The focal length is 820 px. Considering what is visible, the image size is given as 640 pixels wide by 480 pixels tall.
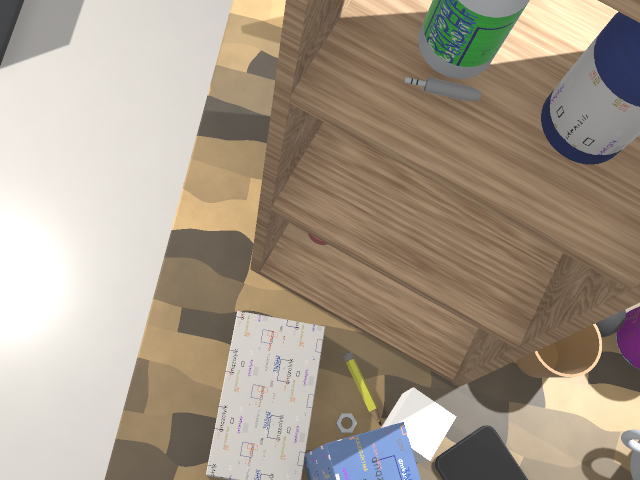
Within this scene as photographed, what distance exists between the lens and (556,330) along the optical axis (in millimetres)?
618

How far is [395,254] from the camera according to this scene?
0.70m

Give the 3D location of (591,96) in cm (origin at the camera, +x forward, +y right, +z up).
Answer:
(45.7, 15.2, 8.0)

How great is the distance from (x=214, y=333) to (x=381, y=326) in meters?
0.18

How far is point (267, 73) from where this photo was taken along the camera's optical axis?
984mm

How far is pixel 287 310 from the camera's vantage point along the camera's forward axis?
89.9 centimetres

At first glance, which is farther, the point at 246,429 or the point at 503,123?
the point at 246,429

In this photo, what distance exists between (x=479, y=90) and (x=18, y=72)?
1.30 metres

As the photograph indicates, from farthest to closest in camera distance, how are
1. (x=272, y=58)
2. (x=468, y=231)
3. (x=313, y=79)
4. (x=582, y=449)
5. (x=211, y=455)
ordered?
(x=272, y=58) > (x=582, y=449) > (x=211, y=455) > (x=468, y=231) > (x=313, y=79)

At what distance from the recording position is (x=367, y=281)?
2.978ft

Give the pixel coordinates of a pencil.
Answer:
(362, 385)

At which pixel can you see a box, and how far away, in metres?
[266, 399], 0.830 metres

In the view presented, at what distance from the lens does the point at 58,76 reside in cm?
160.5

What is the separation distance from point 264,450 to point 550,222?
433 mm

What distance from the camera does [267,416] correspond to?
0.82 metres

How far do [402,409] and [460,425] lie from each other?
0.303ft

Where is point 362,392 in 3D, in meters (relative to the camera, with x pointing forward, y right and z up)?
(0.873, 0.045, -0.163)

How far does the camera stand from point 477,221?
28.31 inches

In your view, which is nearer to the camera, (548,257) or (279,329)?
(548,257)
